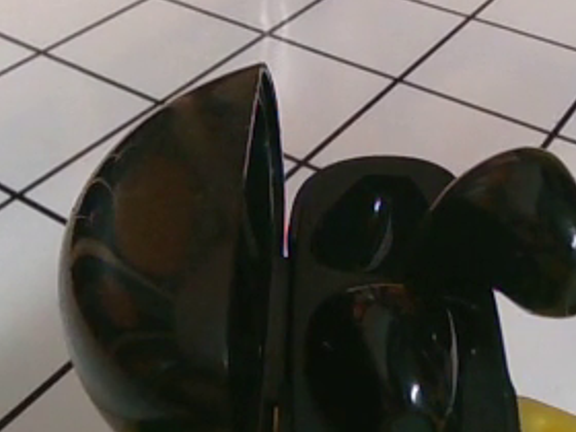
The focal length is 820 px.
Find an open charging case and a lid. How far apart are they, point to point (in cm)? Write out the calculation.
Open charging case: pixel (338, 371), depth ≈ 6.6 cm
Lid: pixel (180, 278), depth ≈ 6.1 cm
Offset across the image ≈ 1.4 cm
Depth offset = 6.6 - 6.1 = 0.5 cm
Straight-line distance = √(offset across the image² + depth offset²) = √(1.4² + 0.5²) = 1.5 cm
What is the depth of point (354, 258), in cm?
8.3
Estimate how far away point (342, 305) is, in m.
0.068
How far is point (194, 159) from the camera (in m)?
0.070
